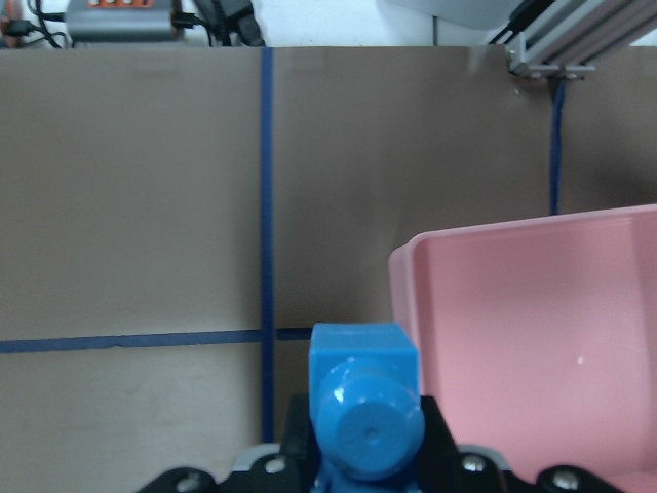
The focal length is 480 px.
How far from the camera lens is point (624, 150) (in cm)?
41.5

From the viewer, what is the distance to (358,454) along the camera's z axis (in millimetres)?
122

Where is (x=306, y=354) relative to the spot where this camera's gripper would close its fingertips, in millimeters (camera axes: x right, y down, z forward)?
(-33, 31, 235)

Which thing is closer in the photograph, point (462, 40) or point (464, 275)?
point (464, 275)

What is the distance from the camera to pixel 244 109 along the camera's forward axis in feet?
1.290

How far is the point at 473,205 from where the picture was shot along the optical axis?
0.405 meters

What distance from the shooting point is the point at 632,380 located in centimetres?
40.9

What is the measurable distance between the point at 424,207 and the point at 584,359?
18.9cm

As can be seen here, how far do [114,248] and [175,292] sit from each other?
60 mm

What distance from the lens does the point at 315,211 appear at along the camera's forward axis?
0.396 m

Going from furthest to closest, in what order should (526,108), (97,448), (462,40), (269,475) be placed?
(462,40)
(526,108)
(97,448)
(269,475)

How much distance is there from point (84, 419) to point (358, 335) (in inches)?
12.94

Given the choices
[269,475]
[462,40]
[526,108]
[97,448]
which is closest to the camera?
[269,475]

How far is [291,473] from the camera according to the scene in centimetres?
11.0

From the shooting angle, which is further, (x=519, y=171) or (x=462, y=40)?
(x=462, y=40)

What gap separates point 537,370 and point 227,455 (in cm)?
26.8

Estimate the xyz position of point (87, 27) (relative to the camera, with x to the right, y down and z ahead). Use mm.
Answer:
(-208, -189, 406)

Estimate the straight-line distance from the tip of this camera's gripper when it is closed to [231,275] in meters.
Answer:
0.252

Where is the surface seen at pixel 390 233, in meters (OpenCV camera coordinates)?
(0.050, -0.012, 0.400)

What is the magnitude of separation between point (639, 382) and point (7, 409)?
1.723 feet

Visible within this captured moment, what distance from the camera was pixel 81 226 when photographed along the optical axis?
38.4 cm

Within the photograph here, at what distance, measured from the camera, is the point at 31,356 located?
380 mm

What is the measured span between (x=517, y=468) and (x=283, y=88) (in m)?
0.375

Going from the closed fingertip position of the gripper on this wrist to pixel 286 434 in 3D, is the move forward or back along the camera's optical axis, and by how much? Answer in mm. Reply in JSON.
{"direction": "back", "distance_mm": 30}

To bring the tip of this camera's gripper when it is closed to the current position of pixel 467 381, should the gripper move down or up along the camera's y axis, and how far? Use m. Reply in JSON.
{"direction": "down", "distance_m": 0.054}

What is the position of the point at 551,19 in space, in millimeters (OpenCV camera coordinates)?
(157, -164, 339)

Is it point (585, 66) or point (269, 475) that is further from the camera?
point (585, 66)
